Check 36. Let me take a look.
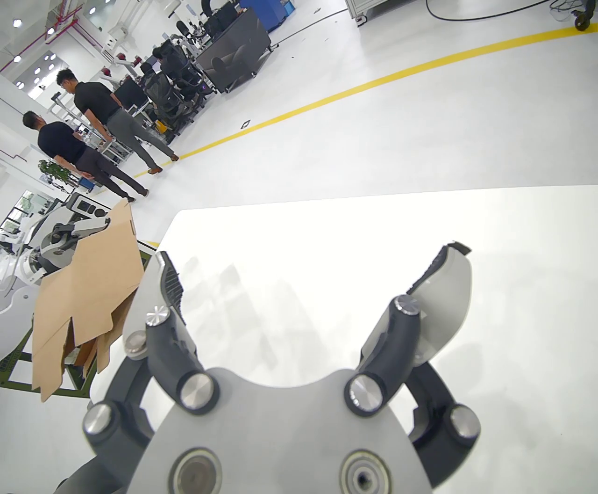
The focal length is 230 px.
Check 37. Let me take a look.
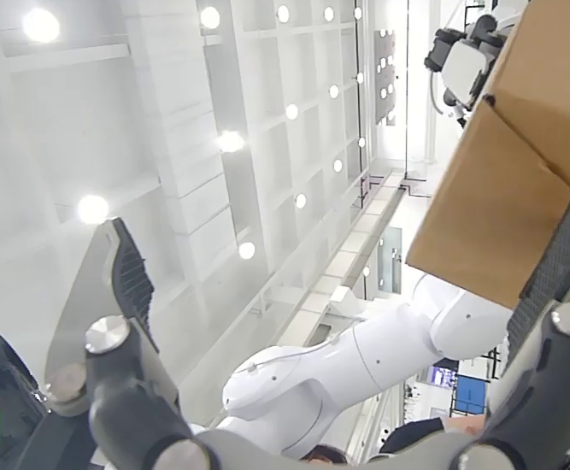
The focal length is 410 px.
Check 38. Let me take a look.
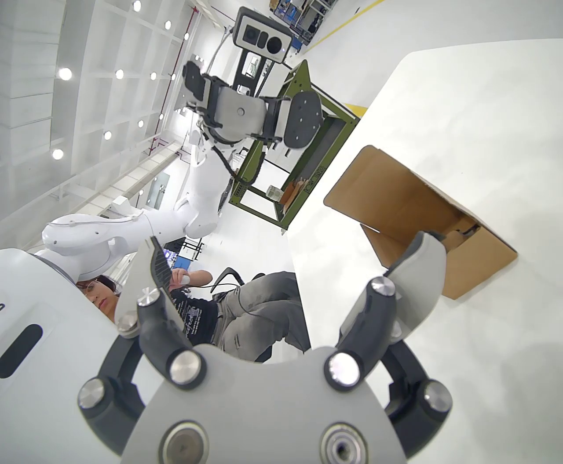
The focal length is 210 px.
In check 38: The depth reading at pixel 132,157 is five hundred thirty-eight centimetres.
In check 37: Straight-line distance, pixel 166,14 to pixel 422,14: three hundred sixty-four centimetres.
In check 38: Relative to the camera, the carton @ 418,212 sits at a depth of twenty-six centimetres.
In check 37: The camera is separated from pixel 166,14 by four hundred thirty-two centimetres.
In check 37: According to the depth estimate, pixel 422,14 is five hundred fifty-two centimetres from the camera.
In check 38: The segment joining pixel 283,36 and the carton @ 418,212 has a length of twenty-seven centimetres.
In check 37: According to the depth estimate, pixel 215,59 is four hundred ninety-four centimetres from the camera.
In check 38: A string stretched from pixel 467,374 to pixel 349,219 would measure thirty-one centimetres.
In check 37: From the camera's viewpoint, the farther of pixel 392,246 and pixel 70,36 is pixel 392,246.
